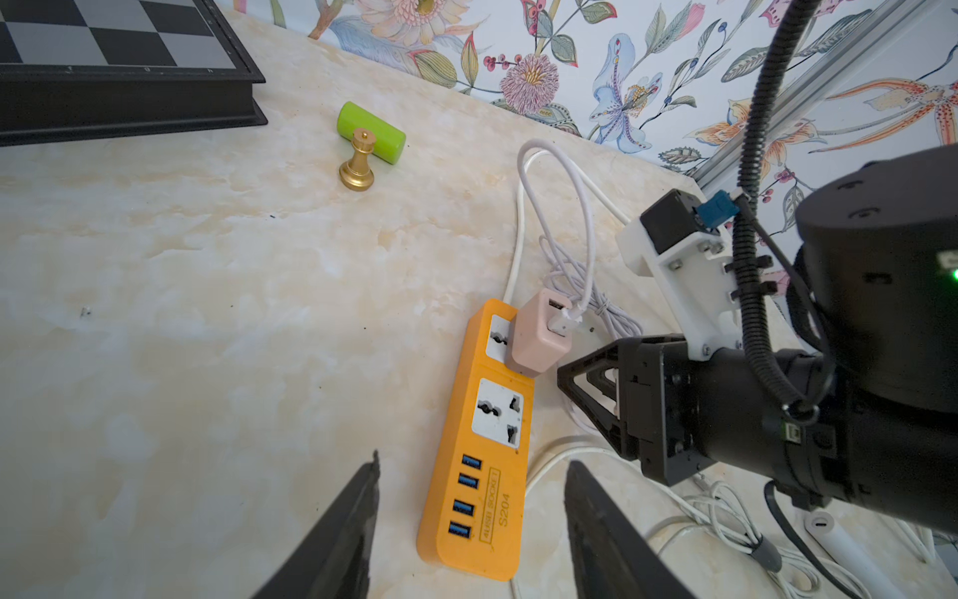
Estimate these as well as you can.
### If you convert top-origin pixel y to y-up coordinates using y' = height - y, which has the larger y', the pink adapter seen at (539,331) or the orange power strip seen at (481,465)?
1) the pink adapter
2) the orange power strip
1

### Ranked by vertical place in the image, with rank 1 nearest the top edge, which of the pink adapter seen at (539,331) or the orange power strip seen at (481,465) has the higher-numbered rank?
1) the pink adapter
2) the orange power strip
2

